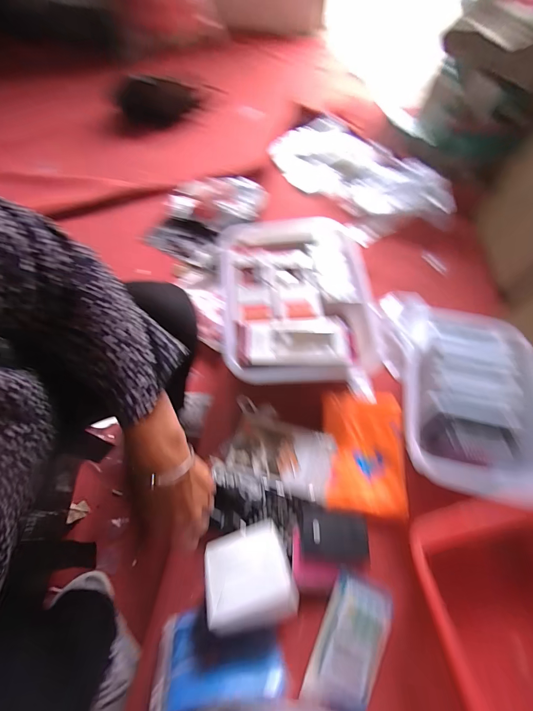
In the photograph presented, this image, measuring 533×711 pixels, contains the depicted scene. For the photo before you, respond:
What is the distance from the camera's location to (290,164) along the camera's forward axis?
0.90 metres

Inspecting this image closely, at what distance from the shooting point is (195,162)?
1.41 metres

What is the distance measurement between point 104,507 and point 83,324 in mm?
541

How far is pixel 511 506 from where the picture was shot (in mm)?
426

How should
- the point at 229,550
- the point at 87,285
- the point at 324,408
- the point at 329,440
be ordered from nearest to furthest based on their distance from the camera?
the point at 87,285, the point at 229,550, the point at 329,440, the point at 324,408

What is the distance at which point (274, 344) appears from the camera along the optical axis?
1.733 feet

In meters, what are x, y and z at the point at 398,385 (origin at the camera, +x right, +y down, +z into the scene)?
(0.248, 0.056, 0.597)

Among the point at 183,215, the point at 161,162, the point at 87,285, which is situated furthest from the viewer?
the point at 161,162

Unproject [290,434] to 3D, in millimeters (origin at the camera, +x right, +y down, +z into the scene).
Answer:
(40, 131, 531)

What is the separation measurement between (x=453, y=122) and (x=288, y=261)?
0.66 meters

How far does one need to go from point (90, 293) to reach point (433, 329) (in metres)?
0.53

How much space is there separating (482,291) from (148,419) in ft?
2.32

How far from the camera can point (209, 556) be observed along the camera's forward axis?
1.354 ft

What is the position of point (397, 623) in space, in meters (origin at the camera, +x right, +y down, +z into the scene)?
(0.241, 0.493, 0.588)

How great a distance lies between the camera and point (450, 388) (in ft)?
1.68

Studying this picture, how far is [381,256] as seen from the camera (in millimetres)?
775

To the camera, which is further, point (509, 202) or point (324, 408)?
point (509, 202)

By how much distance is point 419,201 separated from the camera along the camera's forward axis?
0.78 meters

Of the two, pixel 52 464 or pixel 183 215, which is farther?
pixel 183 215

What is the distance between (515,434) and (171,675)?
21.87 inches

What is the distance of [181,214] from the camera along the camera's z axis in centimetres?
104.8

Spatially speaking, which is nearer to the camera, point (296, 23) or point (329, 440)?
point (329, 440)

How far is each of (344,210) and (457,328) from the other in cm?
44.1
